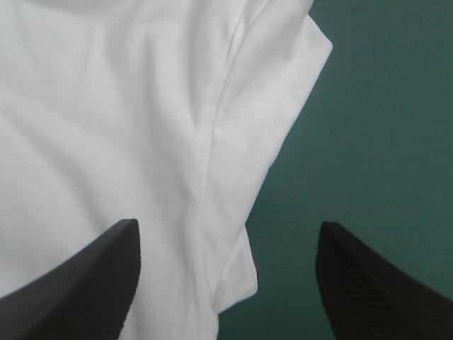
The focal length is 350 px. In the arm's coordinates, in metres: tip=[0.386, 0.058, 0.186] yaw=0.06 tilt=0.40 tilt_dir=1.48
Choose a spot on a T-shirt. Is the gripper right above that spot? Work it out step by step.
T-shirt: at (150, 111)
Spot straight below the gripper: (216, 209)
Offset right in the image ~ -0.044 m
Offset up in the image ~ 0.062 m
Image right, in the arm's axes = (cos(yaw), sin(yaw)) = (cos(0.06), sin(0.06)) = (0.998, 0.060)
Image up, in the arm's axes = (-sin(yaw), cos(yaw)) = (-0.060, 0.998)
Move = offset right * image right + offset up * image up = -0.044 * (0.998, 0.060) + 0.062 * (-0.060, 0.998) = (-0.048, 0.059) m
New position = tip + move = (0.386, 0.058) + (-0.048, 0.059) = (0.338, 0.117) m
Distance to move = sqrt((-0.048)**2 + 0.059**2) = 0.076 m
Lined up (within 0.02 m)? 0.076 >= 0.02, so no
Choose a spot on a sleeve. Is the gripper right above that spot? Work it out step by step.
Sleeve: at (284, 49)
Spot straight below the gripper: (216, 209)
Offset right in the image ~ 0.043 m
Offset up in the image ~ 0.108 m
Image right, in the arm's axes = (cos(yaw), sin(yaw)) = (cos(0.06), sin(0.06)) = (0.998, 0.060)
Image up, in the arm's axes = (-sin(yaw), cos(yaw)) = (-0.060, 0.998)
Move = offset right * image right + offset up * image up = 0.043 * (0.998, 0.060) + 0.108 * (-0.060, 0.998) = (0.036, 0.110) m
New position = tip + move = (0.386, 0.058) + (0.036, 0.110) = (0.422, 0.168) m
Distance to move = sqrt(0.036**2 + 0.110**2) = 0.116 m
Lined up (within 0.02 m)? 0.116 >= 0.02, so no
